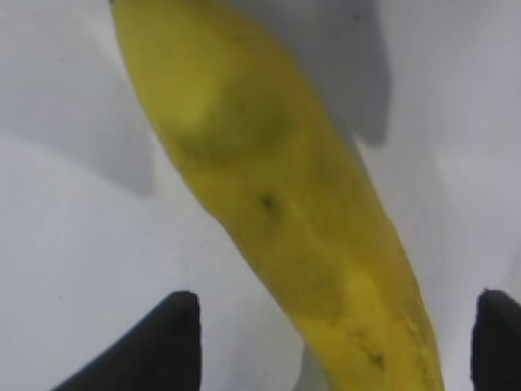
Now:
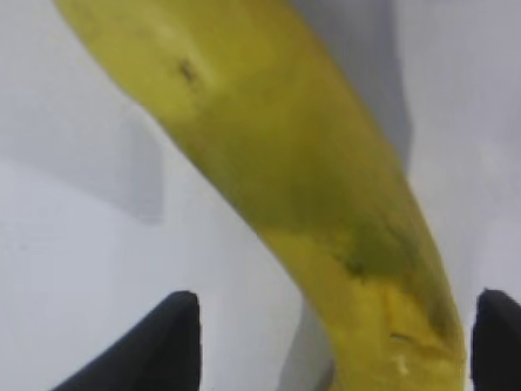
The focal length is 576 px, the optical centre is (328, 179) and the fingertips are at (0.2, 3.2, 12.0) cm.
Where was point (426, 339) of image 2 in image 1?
out of view
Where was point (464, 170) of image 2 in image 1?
[452, 261]
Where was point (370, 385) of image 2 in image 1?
out of view
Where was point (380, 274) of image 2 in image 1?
[395, 361]
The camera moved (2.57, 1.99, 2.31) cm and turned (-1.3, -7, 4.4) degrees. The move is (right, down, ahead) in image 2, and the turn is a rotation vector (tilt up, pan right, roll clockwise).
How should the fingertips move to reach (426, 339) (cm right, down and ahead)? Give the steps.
In image 1: out of view, so can't triangulate
Depth ≈ 12.3 cm
Right of the camera = (x - centre x) * depth / focal length = (426 - 328) * 12.3 / 576 = 2.1 cm
Down from the camera = (y - centre y) * depth / focal length = (339 - 179) * 12.3 / 576 = 3.4 cm
From the fingertips = (right, down, depth) - fingertips = (2.1, 3.4, 12.3) - (0.2, 3.2, 12.0) = (1.9, 0.2, 0.3) cm
Would closing now pinch that exact spot? yes
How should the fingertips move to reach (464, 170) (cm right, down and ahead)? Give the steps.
In image 1: (452, 261)
Lens distortion: small
Corrected for the turn = (452, 261) rotated by (1.3, 7, -4.4) degrees = (533, 238)
Disparity in x = 533 - 464 = 69 px
Pixels from centre = 533 - 328 = 205 px
Depth = (focal length * move right - pixels from centre * move ahead) / disparity = (576 * 2.57 - 205 * 2.31) / 69 = (1480.32 - 473.55) / 69 = 1006.77 / 69 = 14.6 cm
Right of the camera = (x - centre x) * depth / focal length = (464 - 328) * 14.6 / 576 = 3.4 cm
Down from the camera = (y - centre y) * depth / focal length = (170 - 179) * 14.6 / 576 = -0.2 cm
From the fingertips = (right, down, depth) - fingertips = (3.4, -0.2, 14.6) - (0.2, 3.2, 12.0) = (3.2, -3.4, 2.6) cm
Would closing now pinch that exact spot? no
